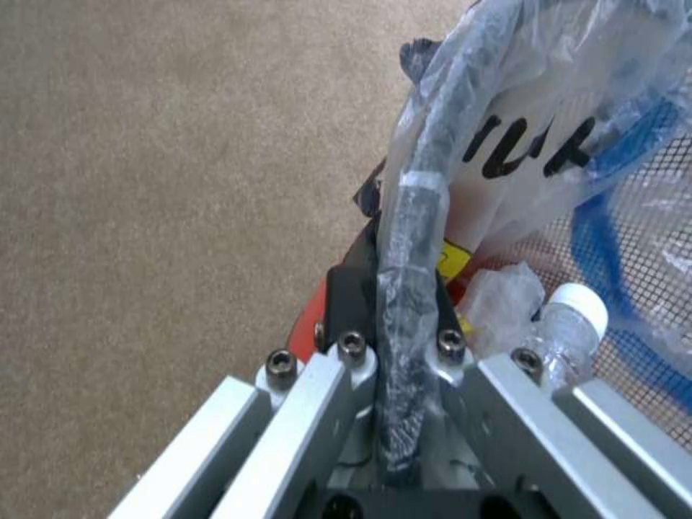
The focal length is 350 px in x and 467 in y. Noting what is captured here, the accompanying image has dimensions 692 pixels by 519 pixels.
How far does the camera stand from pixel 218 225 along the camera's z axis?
0.467 metres

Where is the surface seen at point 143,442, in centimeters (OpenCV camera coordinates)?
(-20.3, 14.0, 35.2)

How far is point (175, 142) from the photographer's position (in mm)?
496

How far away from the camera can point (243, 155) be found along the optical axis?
0.523 m

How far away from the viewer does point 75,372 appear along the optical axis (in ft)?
1.165

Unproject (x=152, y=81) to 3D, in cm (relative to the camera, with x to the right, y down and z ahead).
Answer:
(-28.8, -19.5, 52.3)

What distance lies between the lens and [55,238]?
398mm

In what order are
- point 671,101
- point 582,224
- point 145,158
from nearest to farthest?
point 671,101, point 582,224, point 145,158

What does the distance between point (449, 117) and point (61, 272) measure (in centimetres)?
45.0

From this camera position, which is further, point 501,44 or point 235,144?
point 235,144

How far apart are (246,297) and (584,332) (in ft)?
1.174

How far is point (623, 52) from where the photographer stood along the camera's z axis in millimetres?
125

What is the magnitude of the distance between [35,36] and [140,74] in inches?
5.33

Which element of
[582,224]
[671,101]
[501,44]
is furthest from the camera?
[582,224]

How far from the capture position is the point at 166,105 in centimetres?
51.4

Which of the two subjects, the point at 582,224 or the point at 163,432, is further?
the point at 163,432

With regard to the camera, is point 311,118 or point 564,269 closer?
point 564,269

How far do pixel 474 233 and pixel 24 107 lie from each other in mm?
559

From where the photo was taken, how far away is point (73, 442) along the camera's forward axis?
0.334 m

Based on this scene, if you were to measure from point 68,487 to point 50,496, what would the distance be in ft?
0.043

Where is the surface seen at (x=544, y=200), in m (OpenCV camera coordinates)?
(0.101, -0.021, 0.179)

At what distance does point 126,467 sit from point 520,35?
1.340 feet

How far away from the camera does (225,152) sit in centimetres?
51.5
